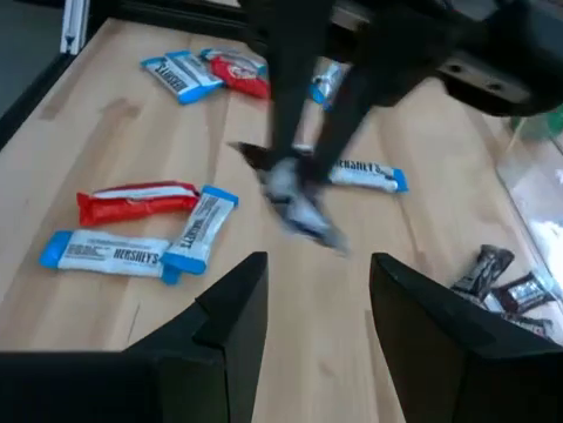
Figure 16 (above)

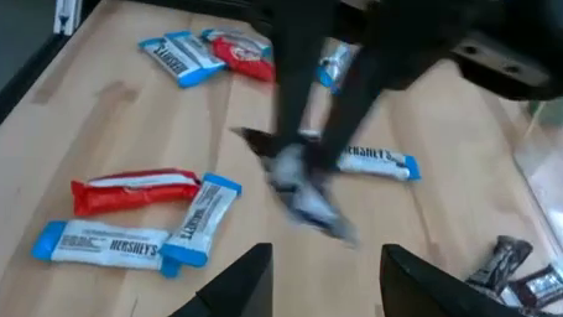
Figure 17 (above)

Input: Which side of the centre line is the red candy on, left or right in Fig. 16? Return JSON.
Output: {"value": "left"}
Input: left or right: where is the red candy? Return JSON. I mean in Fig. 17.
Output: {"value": "left"}
